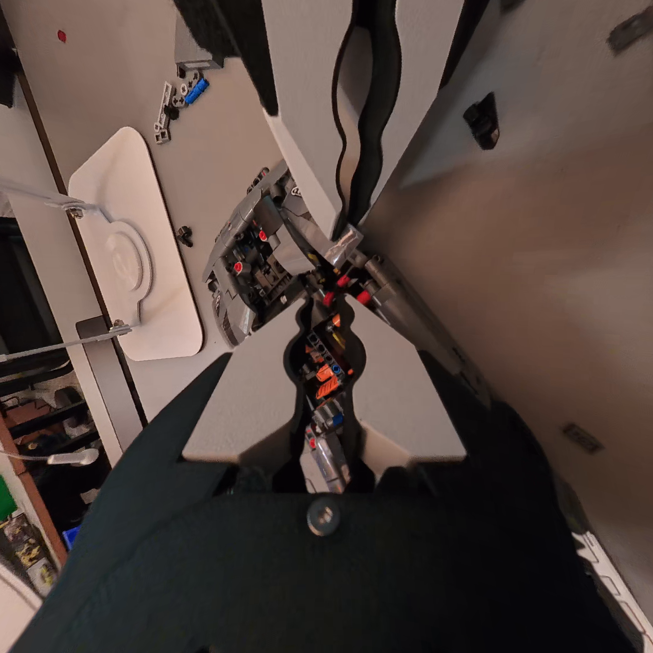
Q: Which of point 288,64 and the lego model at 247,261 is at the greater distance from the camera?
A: The lego model at 247,261 is more distant.
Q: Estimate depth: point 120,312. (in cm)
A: Roughly 33.6 cm from the viewpoint.
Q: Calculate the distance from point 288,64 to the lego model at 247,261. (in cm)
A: I'd say 12.0 cm.
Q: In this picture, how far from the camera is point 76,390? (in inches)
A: About 91.5 in.
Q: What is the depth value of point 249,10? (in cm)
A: The camera is 6.7 cm from point 249,10.
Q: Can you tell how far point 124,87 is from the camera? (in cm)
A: 24.9 cm, roughly.
